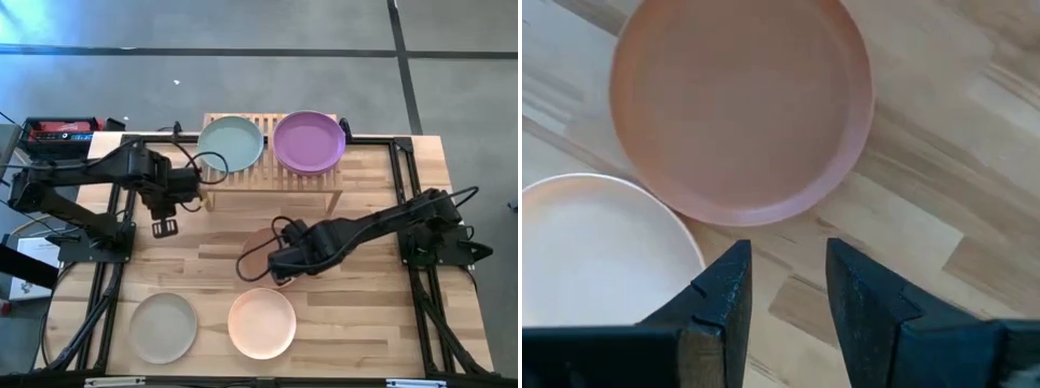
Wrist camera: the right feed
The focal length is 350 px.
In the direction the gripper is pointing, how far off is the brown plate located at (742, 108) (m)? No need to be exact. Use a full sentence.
Looking down the gripper's axis, the fingertips are behind the brown plate located at (742, 108) by 0.18 m.
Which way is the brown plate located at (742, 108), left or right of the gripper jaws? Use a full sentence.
With respect to the fingers, the brown plate located at (742, 108) is located on the left.
